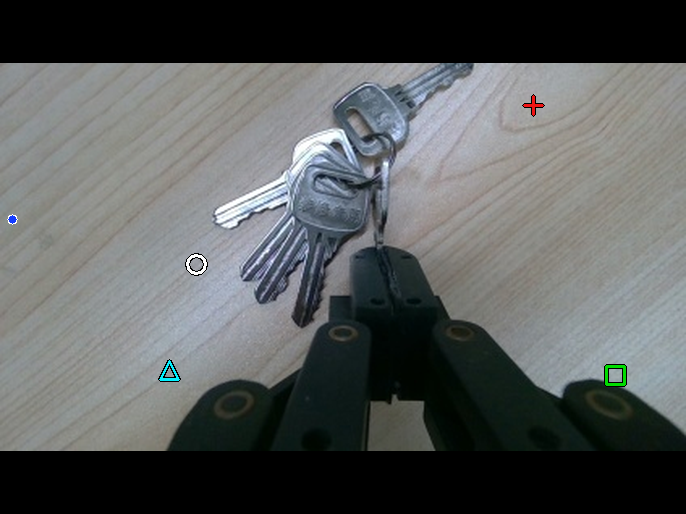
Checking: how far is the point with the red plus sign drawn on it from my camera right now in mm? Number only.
117
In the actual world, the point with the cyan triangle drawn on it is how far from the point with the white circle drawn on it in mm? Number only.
36
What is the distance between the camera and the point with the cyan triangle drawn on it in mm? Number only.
115
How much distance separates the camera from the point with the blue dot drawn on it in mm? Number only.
120
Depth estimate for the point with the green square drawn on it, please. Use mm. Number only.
110
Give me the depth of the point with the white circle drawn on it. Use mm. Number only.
117
